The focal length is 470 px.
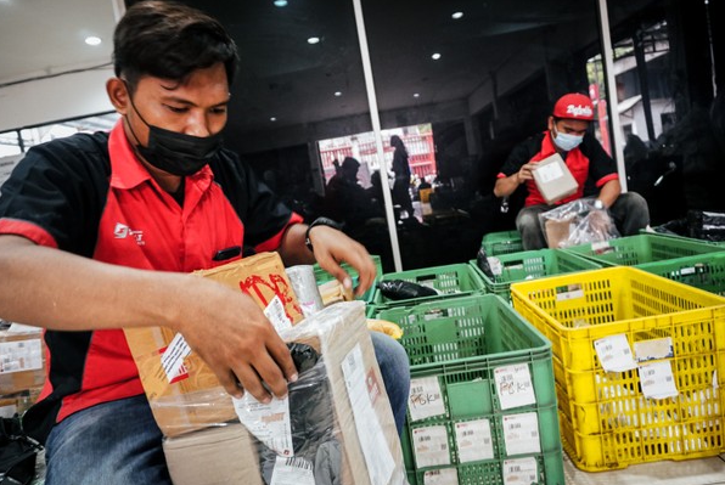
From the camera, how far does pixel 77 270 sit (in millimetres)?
656

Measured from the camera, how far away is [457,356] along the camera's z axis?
1.95 m

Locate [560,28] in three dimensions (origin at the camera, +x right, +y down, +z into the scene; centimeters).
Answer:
(150, -162, 359)

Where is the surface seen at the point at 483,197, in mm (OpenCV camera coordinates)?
(949, -352, 3698)

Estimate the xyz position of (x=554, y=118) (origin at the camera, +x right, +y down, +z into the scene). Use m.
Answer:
(1.26, -0.82, 3.11)

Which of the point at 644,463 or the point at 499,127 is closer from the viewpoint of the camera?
the point at 644,463

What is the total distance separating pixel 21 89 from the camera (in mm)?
4180

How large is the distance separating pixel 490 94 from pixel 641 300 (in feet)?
7.40

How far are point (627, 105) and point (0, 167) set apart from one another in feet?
16.8

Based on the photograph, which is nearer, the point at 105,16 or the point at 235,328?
the point at 235,328

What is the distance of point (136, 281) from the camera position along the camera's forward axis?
2.13ft

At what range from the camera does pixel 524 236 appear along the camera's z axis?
9.99 feet

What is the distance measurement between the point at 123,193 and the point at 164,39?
34cm

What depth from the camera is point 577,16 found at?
11.8ft

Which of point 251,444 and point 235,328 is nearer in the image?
point 235,328

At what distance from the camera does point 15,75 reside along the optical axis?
4.18 m

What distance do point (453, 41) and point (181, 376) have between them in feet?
11.2

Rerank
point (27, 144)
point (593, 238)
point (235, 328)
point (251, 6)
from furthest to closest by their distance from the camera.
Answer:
point (27, 144) > point (251, 6) > point (593, 238) > point (235, 328)

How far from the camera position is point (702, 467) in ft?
4.86

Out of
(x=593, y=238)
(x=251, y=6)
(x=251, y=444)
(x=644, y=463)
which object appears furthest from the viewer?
(x=251, y=6)

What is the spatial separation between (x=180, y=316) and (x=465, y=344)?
1491mm

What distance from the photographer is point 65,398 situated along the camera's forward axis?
0.91 meters

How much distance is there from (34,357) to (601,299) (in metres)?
2.28
